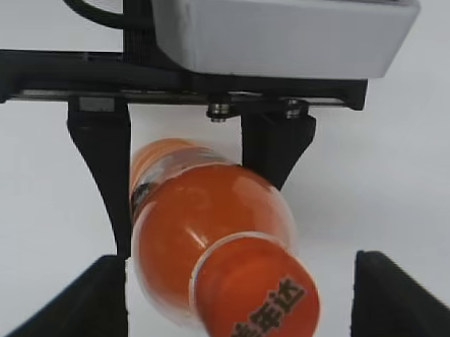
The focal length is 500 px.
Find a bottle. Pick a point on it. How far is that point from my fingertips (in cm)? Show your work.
Where the fingertips would meet: pixel (244, 293), depth ≈ 12.1 cm
Bottle: pixel (216, 264), depth ≈ 12.9 cm
Forward = object depth - fingertip depth = 12.9 - 12.1 = 0.8 cm
Right of the fingertips ≈ -0.7 cm
Down from the fingertips ≈ -0.6 cm
Straight-line distance = √(forward² + right² + down²) = √(0.8² + (-0.7)² + (-0.6)²) = 1.2 cm
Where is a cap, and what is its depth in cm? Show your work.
Pixel: (257, 296)
Edge pixels: (206, 328), (308, 273)
Size in pixels = √((308 - 206)² + (328 - 273)²) = 116 px
Real size ≈ 3.0 cm
Depth = focal length · real size / size in pixels = 500 · 3.0 / 116 = 12.9 cm
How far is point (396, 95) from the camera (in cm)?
38.9
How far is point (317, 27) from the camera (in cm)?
13.9
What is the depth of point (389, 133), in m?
0.391
